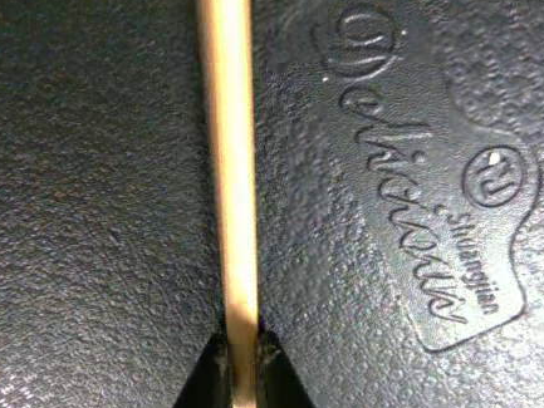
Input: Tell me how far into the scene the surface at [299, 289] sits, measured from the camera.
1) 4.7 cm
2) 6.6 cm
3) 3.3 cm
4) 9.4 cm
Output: 4
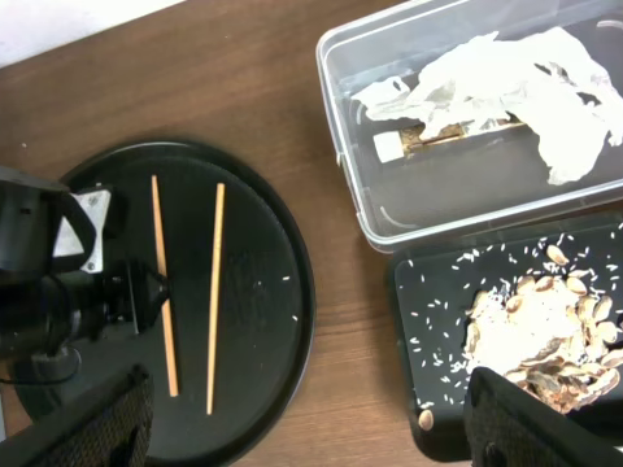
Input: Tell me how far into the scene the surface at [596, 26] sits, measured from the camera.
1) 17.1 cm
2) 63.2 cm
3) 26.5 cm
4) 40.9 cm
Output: 4
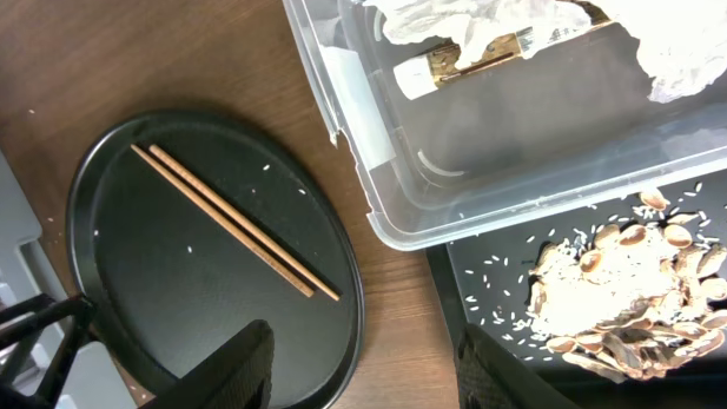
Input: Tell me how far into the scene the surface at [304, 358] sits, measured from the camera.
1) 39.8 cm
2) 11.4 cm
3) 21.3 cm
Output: 1
